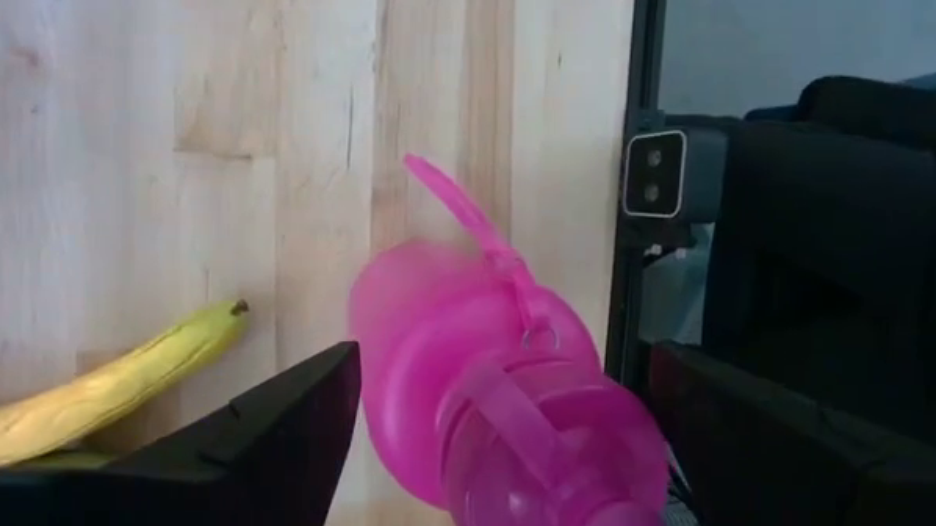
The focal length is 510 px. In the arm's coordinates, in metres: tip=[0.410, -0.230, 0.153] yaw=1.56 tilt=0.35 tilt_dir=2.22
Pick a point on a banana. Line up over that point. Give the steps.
Banana: at (10, 432)
Where the gripper would land: (399, 267)
Offset right in the image ~ -0.160 m
Offset up in the image ~ -0.055 m
Image right, in the arm's axes = (cos(yaw), sin(yaw)) = (cos(1.56), sin(1.56)) = (0.011, 1.000)
Image up, in the arm's axes = (-sin(yaw), cos(yaw)) = (-1.000, 0.011)
Move = offset right * image right + offset up * image up = -0.160 * (0.011, 1.000) + (-0.055) * (-1.000, 0.011) = (0.053, -0.161) m
New position = tip + move = (0.410, -0.230) + (0.053, -0.161) = (0.463, -0.391) m
Length of the move = sqrt(0.053**2 + (-0.161)**2) = 0.169 m
Lined up already (within 0.02 m)? 0.169 >= 0.02, so no
